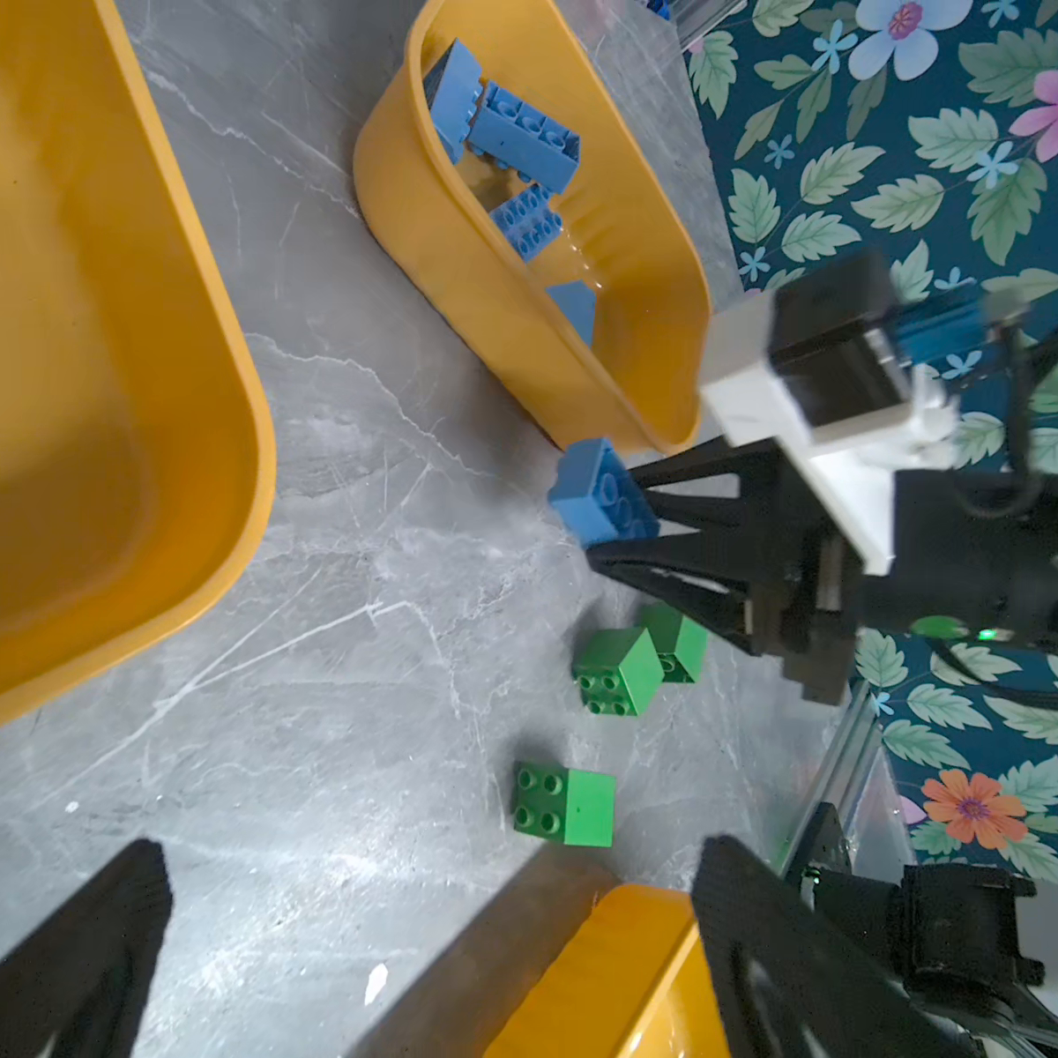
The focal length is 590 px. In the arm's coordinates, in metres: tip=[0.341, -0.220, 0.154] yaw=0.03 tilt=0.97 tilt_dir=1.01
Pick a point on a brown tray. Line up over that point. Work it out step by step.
Brown tray: at (40, 367)
Where the gripper would land: (165, 798)
Offset right in the image ≈ -0.056 m
Offset up in the image ≈ 0.124 m
Image right, in the arm's axes = (cos(yaw), sin(yaw)) = (cos(0.03), sin(0.03)) = (1.000, 0.030)
Image up, in the arm's axes = (-sin(yaw), cos(yaw)) = (-0.030, 1.000)
Move = offset right × image right + offset up × image up = -0.056 × (1.000, 0.030) + 0.124 × (-0.030, 1.000) = (-0.060, 0.122) m
Target = tip + move = (0.341, -0.220) + (-0.060, 0.122) = (0.281, -0.098) m
Length of the move = √((-0.060)² + 0.122²) = 0.136 m
Lined up to begin with (within 0.02 m)? 0.136 ≥ 0.02, so no
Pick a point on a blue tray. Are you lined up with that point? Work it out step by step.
Blue tray: at (452, 248)
Where the gripper would land: (165, 798)
Offset right in the image ≈ 0.081 m
Offset up in the image ≈ 0.215 m
Image right, in the arm's axes = (cos(yaw), sin(yaw)) = (cos(0.03), sin(0.03)) = (1.000, 0.030)
Image up, in the arm's axes = (-sin(yaw), cos(yaw)) = (-0.030, 1.000)
Move = offset right × image right + offset up × image up = 0.081 × (1.000, 0.030) + 0.215 × (-0.030, 1.000) = (0.075, 0.217) m
Target = tip + move = (0.341, -0.220) + (0.075, 0.217) = (0.416, -0.003) m
Length of the move = √(0.075² + 0.217²) = 0.230 m
Lined up (within 0.02 m)? 0.230 ≥ 0.02, so no
